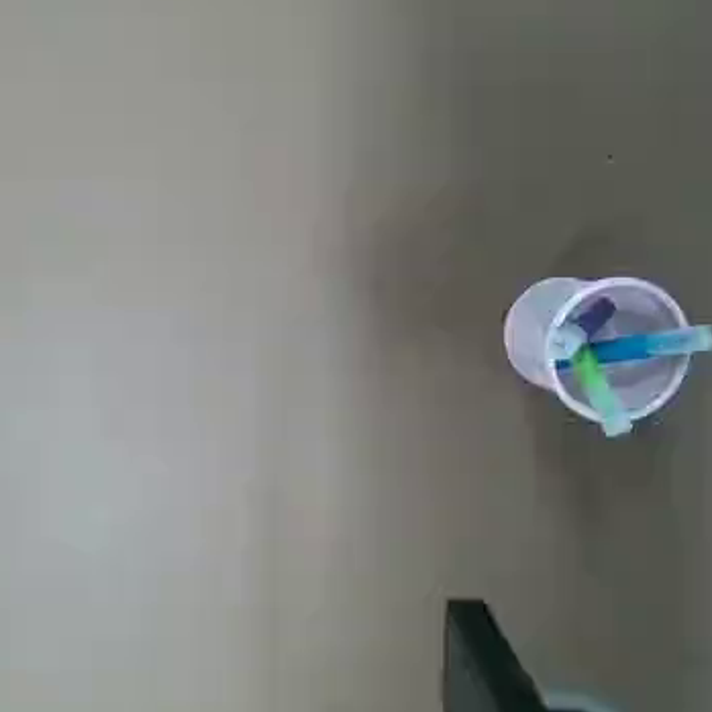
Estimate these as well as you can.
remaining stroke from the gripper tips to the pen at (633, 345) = 0.351 m
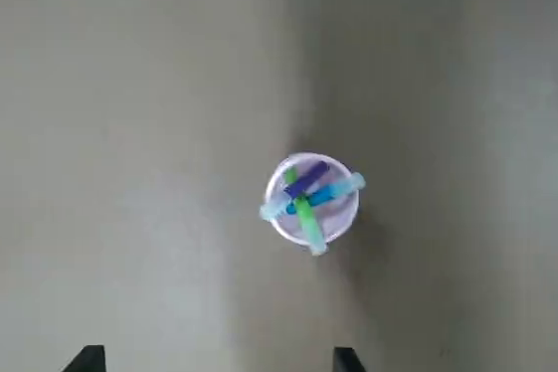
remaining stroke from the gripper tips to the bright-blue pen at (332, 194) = 0.233 m
